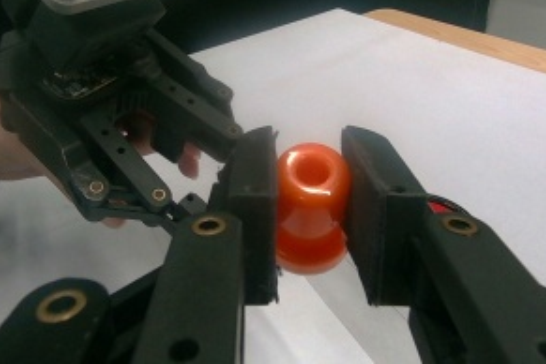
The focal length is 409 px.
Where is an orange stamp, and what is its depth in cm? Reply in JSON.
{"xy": [310, 205], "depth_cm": 9.2}
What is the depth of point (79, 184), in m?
0.142
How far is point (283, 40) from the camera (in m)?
0.549
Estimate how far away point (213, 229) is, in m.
0.069
